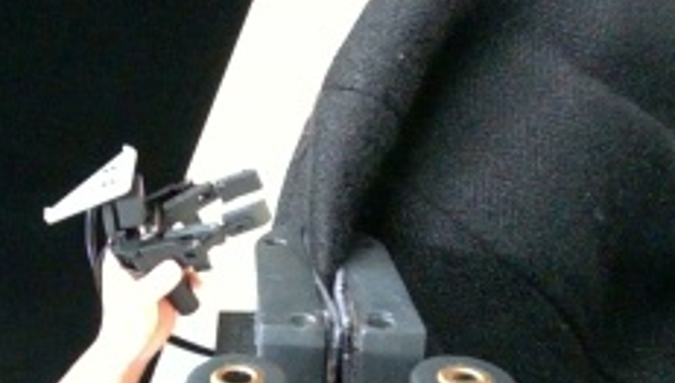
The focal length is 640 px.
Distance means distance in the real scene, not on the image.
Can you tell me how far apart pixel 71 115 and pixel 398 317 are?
1.292 meters

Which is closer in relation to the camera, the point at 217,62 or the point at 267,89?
the point at 267,89

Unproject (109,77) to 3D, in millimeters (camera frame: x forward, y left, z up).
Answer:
(1268, 466, 233)

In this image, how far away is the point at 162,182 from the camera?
1379mm

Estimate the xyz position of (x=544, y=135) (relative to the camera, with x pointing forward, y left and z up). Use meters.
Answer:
(0.136, -0.041, 0.011)

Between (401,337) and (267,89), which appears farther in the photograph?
(267,89)

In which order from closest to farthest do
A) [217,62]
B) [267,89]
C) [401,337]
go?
[401,337], [267,89], [217,62]

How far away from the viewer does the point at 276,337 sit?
81 mm

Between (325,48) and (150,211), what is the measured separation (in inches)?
9.47

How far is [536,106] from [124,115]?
50.00 inches

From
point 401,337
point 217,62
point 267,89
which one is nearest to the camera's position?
point 401,337

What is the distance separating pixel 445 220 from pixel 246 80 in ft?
2.056

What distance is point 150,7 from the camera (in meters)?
1.285

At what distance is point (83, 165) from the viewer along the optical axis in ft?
4.185

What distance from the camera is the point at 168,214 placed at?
540mm

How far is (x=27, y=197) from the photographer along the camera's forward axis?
4.023 feet

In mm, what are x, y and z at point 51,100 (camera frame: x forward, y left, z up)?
(1215, 569, 181)

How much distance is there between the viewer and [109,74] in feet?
4.157

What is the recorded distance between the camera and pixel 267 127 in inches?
26.56

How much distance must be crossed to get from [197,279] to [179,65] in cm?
82.7

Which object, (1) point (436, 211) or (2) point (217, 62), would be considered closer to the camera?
(1) point (436, 211)

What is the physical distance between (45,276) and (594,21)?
52.79 inches

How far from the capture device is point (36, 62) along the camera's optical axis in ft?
3.888
